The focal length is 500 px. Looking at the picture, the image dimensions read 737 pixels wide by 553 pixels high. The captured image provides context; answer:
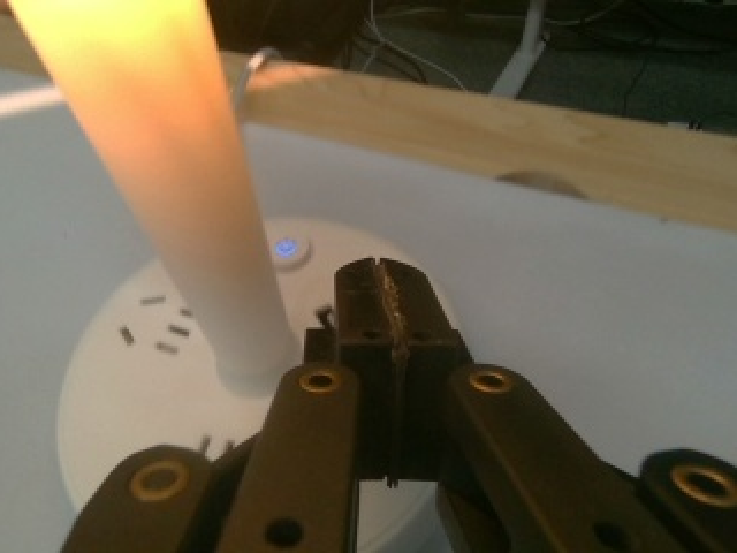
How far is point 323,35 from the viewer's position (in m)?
1.46

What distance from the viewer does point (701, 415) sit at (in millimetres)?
158

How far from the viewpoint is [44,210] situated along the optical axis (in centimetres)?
22.5

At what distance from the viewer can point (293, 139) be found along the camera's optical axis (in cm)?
25.4

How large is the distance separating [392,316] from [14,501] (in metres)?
0.14

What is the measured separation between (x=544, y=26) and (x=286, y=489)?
1777 millimetres

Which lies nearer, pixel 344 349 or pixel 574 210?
pixel 344 349

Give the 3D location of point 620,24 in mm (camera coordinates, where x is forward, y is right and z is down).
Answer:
(1547, 746, -752)

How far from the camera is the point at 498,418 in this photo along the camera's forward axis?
0.217 ft

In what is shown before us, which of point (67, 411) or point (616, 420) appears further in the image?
point (616, 420)

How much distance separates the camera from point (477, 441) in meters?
0.06

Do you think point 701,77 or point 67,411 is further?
point 701,77

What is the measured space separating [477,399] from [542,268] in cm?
13.8

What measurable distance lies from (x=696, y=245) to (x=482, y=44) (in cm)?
153.2

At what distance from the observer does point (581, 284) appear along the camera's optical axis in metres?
0.19

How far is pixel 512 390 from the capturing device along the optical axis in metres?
0.07

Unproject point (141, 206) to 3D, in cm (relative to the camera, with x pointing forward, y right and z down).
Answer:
(8.1, -3.8, -1.2)
